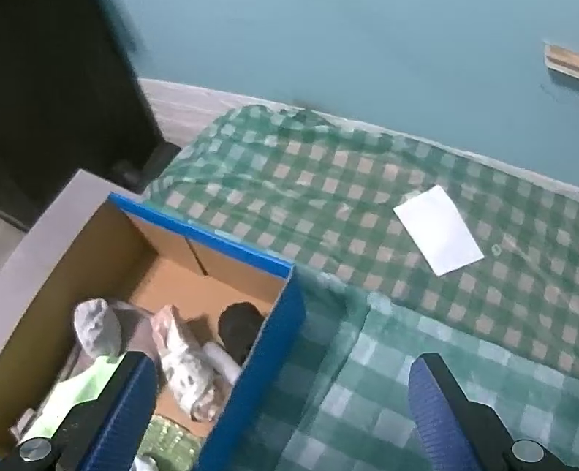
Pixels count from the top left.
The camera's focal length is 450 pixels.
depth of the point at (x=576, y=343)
It's roughly 729 millimeters from the lens.
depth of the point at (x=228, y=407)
It's roughly 333 millimeters from the lens.
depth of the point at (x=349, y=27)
It's roughly 797 millimeters from the lens.
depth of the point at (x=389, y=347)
It's roughly 447 millimeters from the lens.
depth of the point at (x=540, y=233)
It's roughly 847 millimeters from the lens.
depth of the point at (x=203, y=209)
It's roughly 1000 millimeters from the lens.
